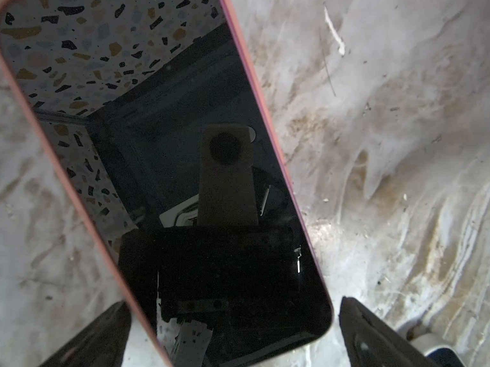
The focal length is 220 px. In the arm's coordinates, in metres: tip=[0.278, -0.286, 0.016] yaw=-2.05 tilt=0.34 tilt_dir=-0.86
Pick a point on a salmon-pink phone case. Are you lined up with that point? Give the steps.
Salmon-pink phone case: at (17, 90)
Where the gripper would land: (229, 303)
Offset right in the picture ≈ -0.074 m
Offset up in the picture ≈ 0.086 m
Picture right, in the arm's axes = (cos(yaw), sin(yaw)) = (cos(-2.05), sin(-2.05)) = (-0.461, -0.887)
Picture up, in the arm's axes = (-sin(yaw), cos(yaw)) = (0.887, -0.461)
Move = offset right × picture right + offset up × picture up = -0.074 × (-0.461, -0.887) + 0.086 × (0.887, -0.461) = (0.110, 0.026) m
New position = tip + move = (0.278, -0.286) + (0.110, 0.026) = (0.388, -0.260) m
Distance to move = √(0.110² + 0.026²) = 0.113 m
Lined up (within 0.02 m)? 0.113 ≥ 0.02, so no
